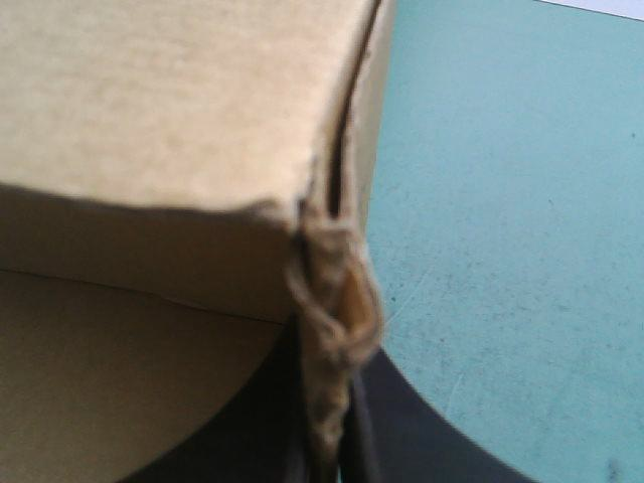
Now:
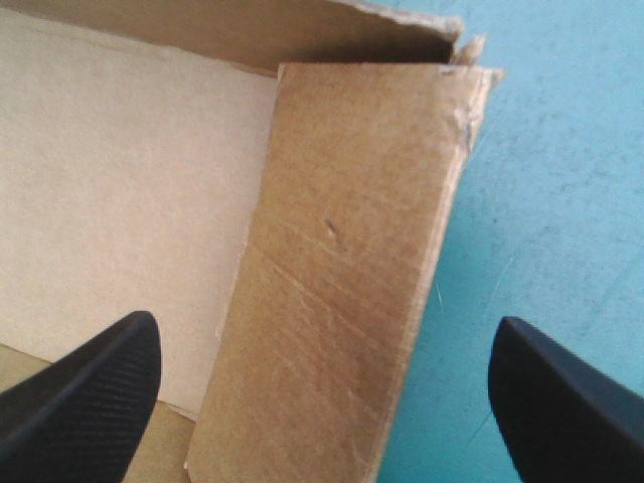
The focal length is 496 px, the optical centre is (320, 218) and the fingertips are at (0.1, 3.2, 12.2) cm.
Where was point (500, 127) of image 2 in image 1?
[438, 268]
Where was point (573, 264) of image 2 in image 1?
[514, 383]
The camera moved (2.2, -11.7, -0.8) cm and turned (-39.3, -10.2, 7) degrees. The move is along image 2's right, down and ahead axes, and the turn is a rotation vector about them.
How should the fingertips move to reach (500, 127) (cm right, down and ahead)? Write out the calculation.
Match in image 1: (438, 268)
Lens distortion: small
Corrected for the turn = (438, 268) rotated by (39.3, 10.2, -7) degrees = (559, -150)
Disparity in y = -150 - 127 = -277 px
Pixels from centre = -150 - 218 = -368 px
Depth = (focal length * move down - pixels from centre * move ahead) / disparity = (496 * (-11.7) - (-368) * (-0.8)) / (-277) = (-5803.2 - 294.4) / (-277) = -6097.6 / (-277) = 22.0 cm
Right of the camera = (x - centre x) * depth / focal length = (500 - 320) * 22.0 / 496 = 8.0 cm
Down from the camera = (y - centre y) * depth / focal length = (127 - 218) * 22.0 / 496 = -4.0 cm
Offset = (right, down, depth) - fingertips = (8.0, -4.0, 22.0) - (0.1, 3.2, 12.2) = (7.9, -7.2, 9.8) cm
Would closing now pinch that exact spot? no
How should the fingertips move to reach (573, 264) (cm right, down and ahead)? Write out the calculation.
Match in image 1: (514, 383)
Lens distortion: small
Corrected for the turn = (514, 383) rotated by (39.3, 10.2, -7) degrees = (635, -8)
Disparity in y = -8 - 264 = -272 px
Pixels from centre = -8 - 218 = -226 px
Depth = (focal length * move down - pixels from centre * move ahead) / disparity = (496 * (-11.7) - (-226) * (-0.8)) / (-272) = (-5803.2 - 180.8) / (-272) = -5984 / (-272) = 22.0 cm
Right of the camera = (x - centre x) * depth / focal length = (573 - 320) * 22.0 / 496 = 11.2 cm
Down from the camera = (y - centre y) * depth / focal length = (264 - 218) * 22.0 / 496 = 2.0 cm
Offset = (right, down, depth) - fingertips = (11.2, 2.0, 22.0) - (0.1, 3.2, 12.2) = (11.1, -1.2, 9.8) cm
Would closing now pinch that exact spot? no
